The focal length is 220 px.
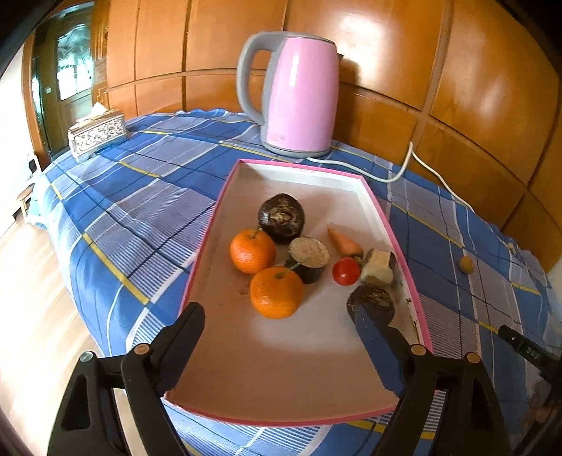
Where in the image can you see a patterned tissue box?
[96, 134]

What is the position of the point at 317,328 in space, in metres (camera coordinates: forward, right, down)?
(0.163, 0.031, 0.068)

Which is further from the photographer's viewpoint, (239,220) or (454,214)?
(454,214)

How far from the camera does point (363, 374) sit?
137 millimetres

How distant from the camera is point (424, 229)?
29.0cm

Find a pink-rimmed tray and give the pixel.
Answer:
(225,197)

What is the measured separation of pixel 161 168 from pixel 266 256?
0.954 ft

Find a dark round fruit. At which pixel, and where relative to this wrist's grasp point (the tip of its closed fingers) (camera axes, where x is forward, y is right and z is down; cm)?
[281,216], offset (6.8, 0.2, -6.0)

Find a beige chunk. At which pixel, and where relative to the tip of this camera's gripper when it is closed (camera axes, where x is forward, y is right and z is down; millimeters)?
(378, 267), offset (49, 89, -14)

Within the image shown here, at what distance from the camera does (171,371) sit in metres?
0.07

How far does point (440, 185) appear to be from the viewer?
1.340 feet

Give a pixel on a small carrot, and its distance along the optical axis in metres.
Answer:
(344,241), 0.215 metres

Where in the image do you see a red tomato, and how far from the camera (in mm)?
(345, 270), 182 mm

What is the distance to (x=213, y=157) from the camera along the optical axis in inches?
14.19

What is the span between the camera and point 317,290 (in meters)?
0.19

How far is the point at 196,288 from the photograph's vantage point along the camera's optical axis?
157 millimetres

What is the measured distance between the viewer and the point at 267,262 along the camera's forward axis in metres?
0.18

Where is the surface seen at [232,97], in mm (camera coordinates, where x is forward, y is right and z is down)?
(553, -146, -463)

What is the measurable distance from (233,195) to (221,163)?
11.9cm

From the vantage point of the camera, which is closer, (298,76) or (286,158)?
(298,76)

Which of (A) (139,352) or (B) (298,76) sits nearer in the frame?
(A) (139,352)

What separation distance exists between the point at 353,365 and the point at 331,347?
24mm

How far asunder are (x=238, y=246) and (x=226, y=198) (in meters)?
0.09
